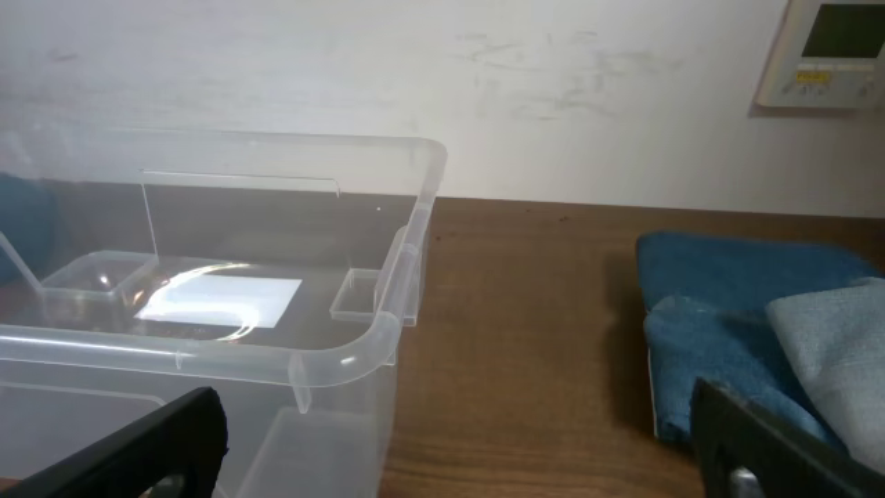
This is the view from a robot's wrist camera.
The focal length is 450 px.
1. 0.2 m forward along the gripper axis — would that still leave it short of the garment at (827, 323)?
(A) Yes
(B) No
(B)
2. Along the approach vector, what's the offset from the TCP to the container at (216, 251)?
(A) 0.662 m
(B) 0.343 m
(B)
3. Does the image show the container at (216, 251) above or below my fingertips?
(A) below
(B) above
(B)
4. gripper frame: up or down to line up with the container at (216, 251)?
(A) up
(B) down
(B)
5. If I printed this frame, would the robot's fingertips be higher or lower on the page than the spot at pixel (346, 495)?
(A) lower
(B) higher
(B)
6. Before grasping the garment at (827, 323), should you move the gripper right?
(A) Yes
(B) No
(A)
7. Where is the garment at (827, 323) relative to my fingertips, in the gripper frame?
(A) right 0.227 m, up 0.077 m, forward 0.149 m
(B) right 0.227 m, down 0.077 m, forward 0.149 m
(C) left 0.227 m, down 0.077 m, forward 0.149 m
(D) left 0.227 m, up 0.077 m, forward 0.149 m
(B)
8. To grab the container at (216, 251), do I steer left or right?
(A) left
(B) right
(A)
